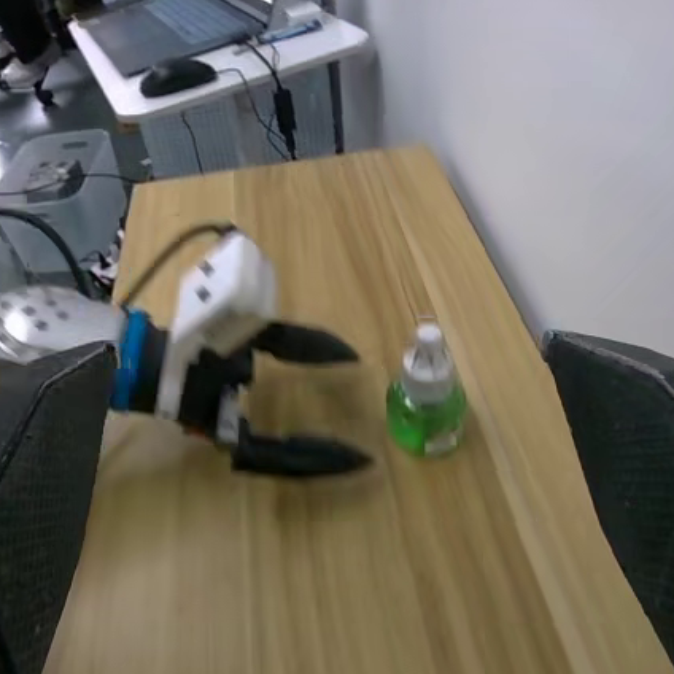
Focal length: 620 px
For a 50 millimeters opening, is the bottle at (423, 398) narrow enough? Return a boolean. True
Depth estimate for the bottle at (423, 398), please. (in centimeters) About 32.7 centimeters
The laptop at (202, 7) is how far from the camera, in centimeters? About 110.7 centimeters
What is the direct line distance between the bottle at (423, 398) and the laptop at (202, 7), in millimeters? About 995 millimeters
